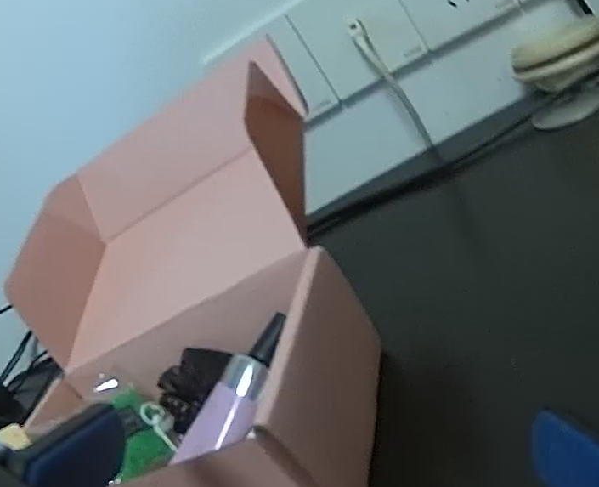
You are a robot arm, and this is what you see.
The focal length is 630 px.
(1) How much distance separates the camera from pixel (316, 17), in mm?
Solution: I'd say 494 mm.
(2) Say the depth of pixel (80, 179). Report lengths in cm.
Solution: Pixel (80, 179) sits about 42.0 cm away.
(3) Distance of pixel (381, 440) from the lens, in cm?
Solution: 22.8 cm from the camera.
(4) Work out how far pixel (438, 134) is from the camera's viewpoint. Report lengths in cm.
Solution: Estimated at 51.0 cm.
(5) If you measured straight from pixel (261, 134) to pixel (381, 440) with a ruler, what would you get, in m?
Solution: 0.141 m
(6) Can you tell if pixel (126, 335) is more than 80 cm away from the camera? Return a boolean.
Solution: false
